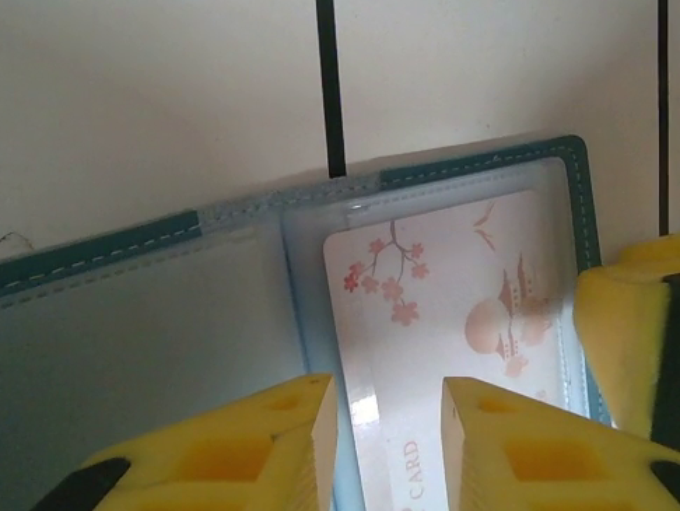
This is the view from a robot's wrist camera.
With col = 1 - int(2 * x / width), which index would the pale pink credit card at (454, 282) get, column 0 or column 1? -> column 0
Bucketing x into two bins where bin 0 is the right half, which does the pale pink credit card at (454, 282) fall in, column 0 or column 1? -> column 0
Turning the image 90 degrees clockwise, in which half would the card holder at (104, 324) land, top or bottom? -> top
